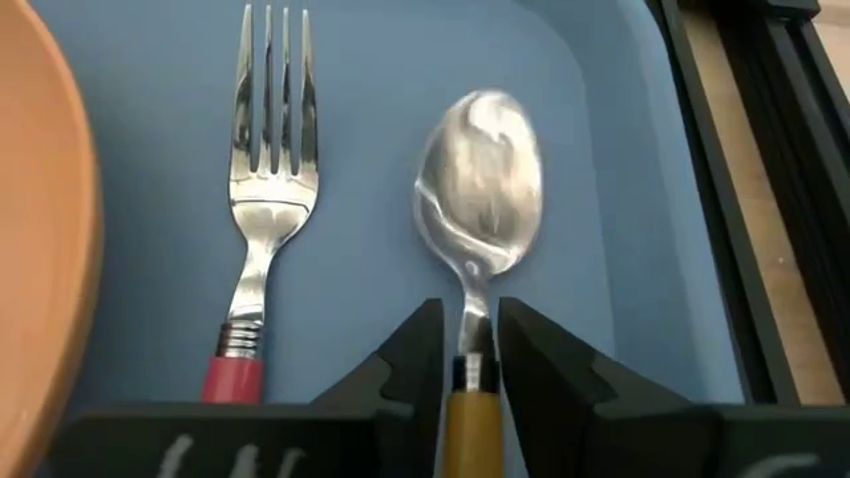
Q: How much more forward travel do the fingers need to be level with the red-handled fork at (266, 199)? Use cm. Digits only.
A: 1.9
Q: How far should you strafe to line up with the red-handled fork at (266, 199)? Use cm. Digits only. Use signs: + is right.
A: -5.4
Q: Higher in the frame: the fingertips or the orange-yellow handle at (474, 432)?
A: the fingertips
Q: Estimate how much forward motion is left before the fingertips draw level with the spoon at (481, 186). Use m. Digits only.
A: 0.014
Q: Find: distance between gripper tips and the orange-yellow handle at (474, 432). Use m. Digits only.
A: 0.028
